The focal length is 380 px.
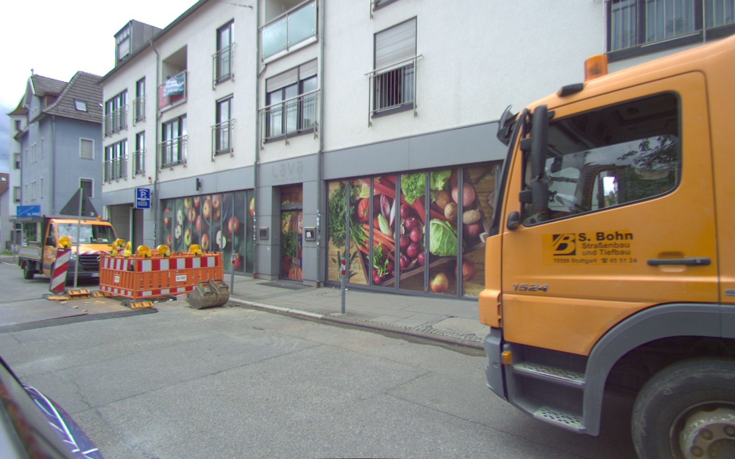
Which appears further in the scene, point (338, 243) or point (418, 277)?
point (338, 243)

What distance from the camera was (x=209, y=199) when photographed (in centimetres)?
1563

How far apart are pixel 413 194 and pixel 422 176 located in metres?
0.46

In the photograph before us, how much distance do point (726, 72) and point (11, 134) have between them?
4951 cm

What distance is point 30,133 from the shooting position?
33.3 meters

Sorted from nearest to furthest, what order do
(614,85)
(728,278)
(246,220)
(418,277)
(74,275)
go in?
(728,278), (614,85), (418,277), (74,275), (246,220)

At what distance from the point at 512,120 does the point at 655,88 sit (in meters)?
0.84

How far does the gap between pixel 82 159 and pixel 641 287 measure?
123 feet

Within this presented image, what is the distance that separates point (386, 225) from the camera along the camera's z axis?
9767 mm

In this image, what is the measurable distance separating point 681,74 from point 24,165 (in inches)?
1835

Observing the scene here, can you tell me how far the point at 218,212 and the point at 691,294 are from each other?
15.1 m

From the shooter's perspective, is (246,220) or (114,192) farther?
(114,192)

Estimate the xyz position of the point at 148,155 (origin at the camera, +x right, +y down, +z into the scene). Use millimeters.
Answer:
(-10910, -3641, 19522)

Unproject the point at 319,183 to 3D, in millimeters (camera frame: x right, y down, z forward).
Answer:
(-1237, -1270, 11081)

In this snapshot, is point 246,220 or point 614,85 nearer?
point 614,85

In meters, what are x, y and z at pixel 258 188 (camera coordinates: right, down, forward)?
(-3.54, -1.33, 13.12)

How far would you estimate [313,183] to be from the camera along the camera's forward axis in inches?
447

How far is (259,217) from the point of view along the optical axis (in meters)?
13.2

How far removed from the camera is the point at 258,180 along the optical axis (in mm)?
13119

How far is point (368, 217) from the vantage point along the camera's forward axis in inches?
400

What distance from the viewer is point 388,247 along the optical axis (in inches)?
383

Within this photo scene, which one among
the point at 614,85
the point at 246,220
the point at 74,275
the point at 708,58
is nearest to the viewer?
the point at 708,58

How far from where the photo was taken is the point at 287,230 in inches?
505
